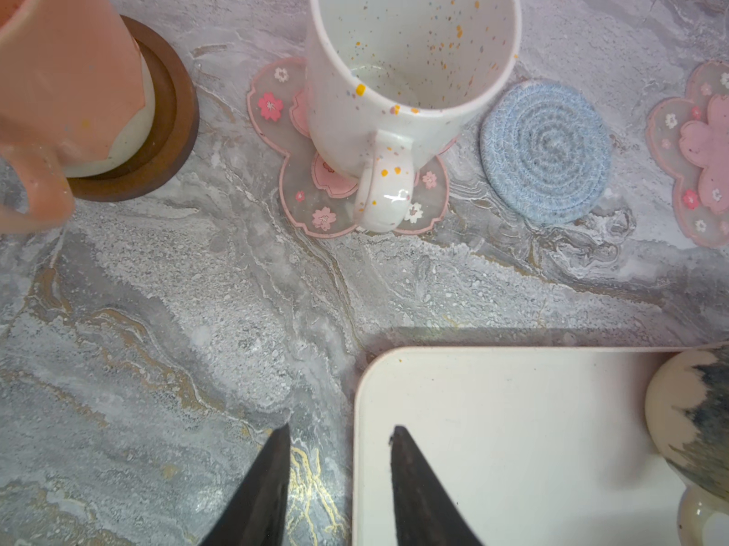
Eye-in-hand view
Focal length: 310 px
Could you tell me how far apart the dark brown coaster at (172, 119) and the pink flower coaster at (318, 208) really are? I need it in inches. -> 4.1
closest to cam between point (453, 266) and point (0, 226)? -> point (0, 226)
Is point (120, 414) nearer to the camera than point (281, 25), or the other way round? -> point (120, 414)
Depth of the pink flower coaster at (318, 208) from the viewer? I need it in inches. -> 8.1
